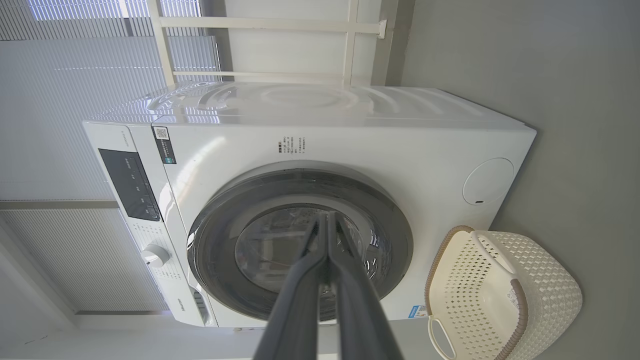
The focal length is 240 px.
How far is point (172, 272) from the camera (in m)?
0.55
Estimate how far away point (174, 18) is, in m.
0.87
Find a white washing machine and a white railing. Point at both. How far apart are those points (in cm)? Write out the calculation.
White washing machine: pixel (234, 158), depth ≈ 40.2 cm
White railing: pixel (350, 26), depth ≈ 95.4 cm
Gap across the image ≈ 62.8 cm
Depth gap = 95.4 - 40.2 = 55.2 cm
Straight-line distance = √(gap across the image² + depth gap²) = √(62.8² + 55.2²) = 83.6 cm
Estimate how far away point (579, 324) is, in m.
0.35
